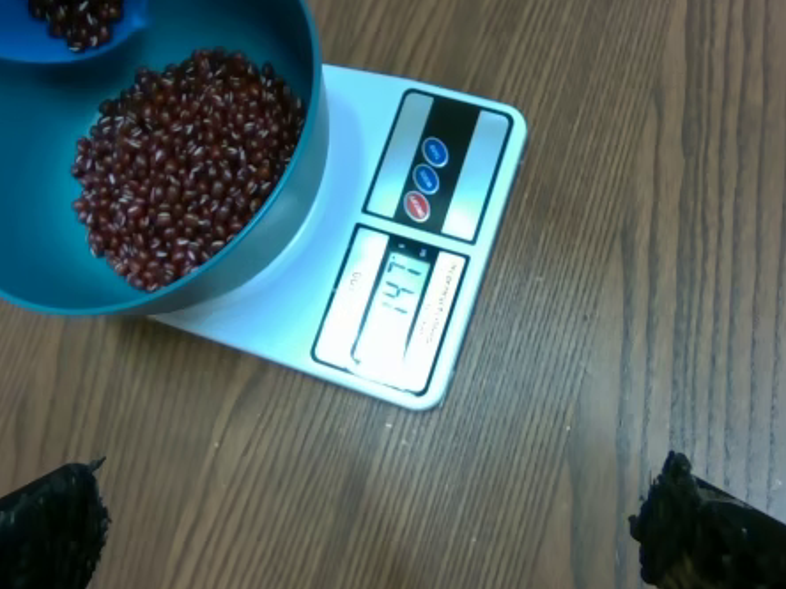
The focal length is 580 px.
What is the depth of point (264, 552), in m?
0.266
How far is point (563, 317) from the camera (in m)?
0.264
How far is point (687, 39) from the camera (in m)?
0.283
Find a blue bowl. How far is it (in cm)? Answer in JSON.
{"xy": [15, 115], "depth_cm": 26.1}
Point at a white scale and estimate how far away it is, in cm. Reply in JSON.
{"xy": [353, 312], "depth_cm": 26.6}
